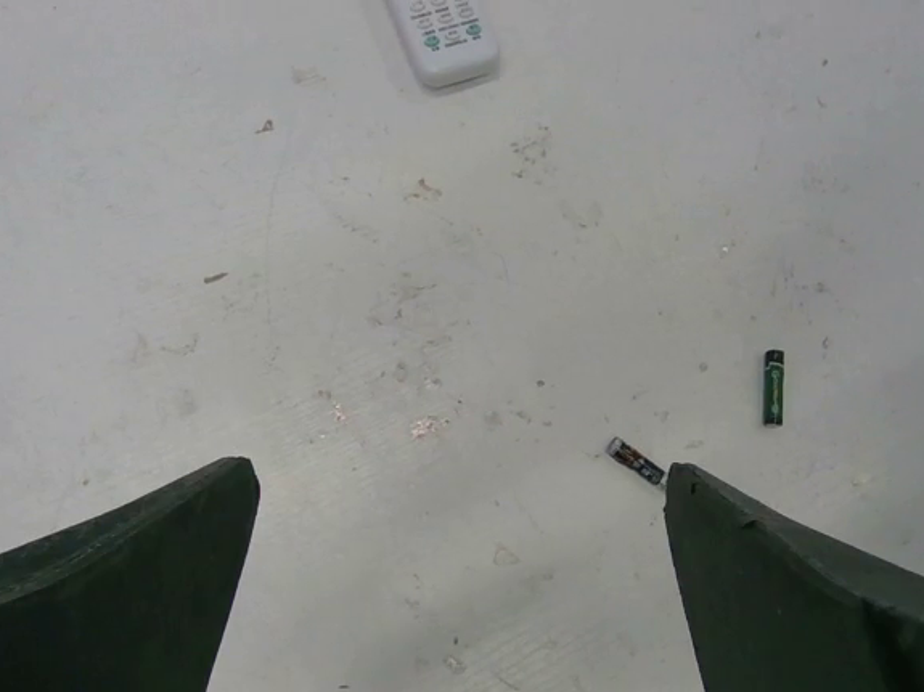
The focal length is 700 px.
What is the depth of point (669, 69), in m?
0.425
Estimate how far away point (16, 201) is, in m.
0.371
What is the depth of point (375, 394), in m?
0.373
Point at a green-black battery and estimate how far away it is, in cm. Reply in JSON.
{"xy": [773, 378], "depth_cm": 39.0}
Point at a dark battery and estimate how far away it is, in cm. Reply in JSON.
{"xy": [625, 456], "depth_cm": 37.5}
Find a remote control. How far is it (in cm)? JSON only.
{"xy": [465, 56], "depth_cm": 39.1}
